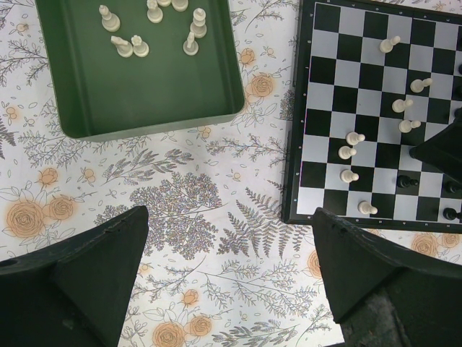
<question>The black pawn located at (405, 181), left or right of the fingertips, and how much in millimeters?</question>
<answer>right by 221</answer>
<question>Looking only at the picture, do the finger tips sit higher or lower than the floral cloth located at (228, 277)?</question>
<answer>higher</answer>
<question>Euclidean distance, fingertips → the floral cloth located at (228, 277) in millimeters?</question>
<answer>231</answer>
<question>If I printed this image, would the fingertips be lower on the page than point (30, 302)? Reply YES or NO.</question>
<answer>NO</answer>
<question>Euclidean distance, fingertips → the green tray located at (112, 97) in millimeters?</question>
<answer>250</answer>
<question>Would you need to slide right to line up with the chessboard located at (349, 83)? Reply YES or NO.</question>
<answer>YES</answer>
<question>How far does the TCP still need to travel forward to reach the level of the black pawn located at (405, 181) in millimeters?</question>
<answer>145</answer>
